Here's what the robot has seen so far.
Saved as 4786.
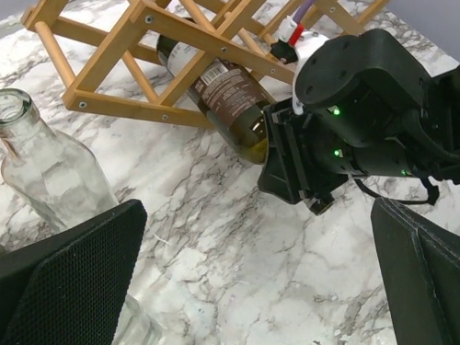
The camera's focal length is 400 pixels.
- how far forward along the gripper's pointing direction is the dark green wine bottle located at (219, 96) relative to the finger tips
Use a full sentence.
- The axial distance from the jaws to the dark green wine bottle located at (219, 96) is 9.7 inches.
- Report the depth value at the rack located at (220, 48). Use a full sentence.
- By my estimate, the rack located at (220, 48) is 15.9 inches from the camera.
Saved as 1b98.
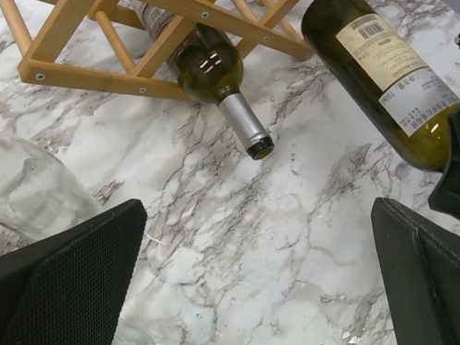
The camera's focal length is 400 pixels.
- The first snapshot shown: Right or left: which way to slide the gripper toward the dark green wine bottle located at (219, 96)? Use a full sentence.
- The lateral correction needed for the dark green wine bottle located at (219, 96) is to the left.
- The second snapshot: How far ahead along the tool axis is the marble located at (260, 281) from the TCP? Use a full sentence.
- The axial distance from the jaws to the marble located at (260, 281) is 3.6 inches.
